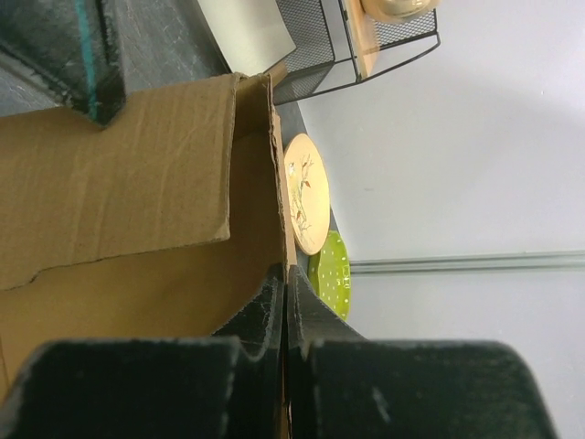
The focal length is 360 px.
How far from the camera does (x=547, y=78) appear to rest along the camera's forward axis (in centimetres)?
55.0

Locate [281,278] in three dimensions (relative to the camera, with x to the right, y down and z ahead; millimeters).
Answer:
(-3, 20, 123)

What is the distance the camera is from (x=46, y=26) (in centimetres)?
8.6

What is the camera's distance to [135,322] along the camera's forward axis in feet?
0.56

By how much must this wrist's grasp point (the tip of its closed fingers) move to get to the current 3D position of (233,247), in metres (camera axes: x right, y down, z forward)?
(-0.026, -0.008, 0.023)

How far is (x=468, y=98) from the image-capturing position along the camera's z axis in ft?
1.98

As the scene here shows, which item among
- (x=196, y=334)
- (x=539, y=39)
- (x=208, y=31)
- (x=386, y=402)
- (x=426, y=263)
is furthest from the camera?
(x=426, y=263)

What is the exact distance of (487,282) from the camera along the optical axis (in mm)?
741

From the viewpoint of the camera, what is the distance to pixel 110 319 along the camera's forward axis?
0.555 ft

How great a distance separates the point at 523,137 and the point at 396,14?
38.2 centimetres

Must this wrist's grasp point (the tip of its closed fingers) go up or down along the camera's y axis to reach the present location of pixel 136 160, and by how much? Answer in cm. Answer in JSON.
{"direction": "up", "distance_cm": 3.8}

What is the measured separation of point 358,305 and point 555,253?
0.41 meters

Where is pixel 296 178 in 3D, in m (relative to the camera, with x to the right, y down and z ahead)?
(0.010, -0.069, 0.598)

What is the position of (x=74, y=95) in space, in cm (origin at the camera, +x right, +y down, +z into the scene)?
(-6.1, -3.5, 9.9)

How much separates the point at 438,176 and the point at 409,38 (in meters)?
0.29

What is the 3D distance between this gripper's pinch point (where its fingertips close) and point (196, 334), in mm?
57

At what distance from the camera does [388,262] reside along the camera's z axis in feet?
2.83

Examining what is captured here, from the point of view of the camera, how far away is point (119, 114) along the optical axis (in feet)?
0.37

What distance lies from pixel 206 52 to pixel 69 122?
340 mm

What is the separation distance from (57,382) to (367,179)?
0.75m

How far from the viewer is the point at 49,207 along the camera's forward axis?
0.354 ft

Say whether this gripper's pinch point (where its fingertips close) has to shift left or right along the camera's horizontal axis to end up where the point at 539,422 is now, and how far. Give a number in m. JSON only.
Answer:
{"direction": "right", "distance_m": 0.022}

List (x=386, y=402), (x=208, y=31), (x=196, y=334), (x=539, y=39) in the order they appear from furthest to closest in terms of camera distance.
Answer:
(x=539, y=39) > (x=208, y=31) > (x=196, y=334) > (x=386, y=402)

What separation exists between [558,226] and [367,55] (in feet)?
1.77

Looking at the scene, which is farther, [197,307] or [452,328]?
[452,328]

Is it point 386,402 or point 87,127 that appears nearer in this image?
point 386,402
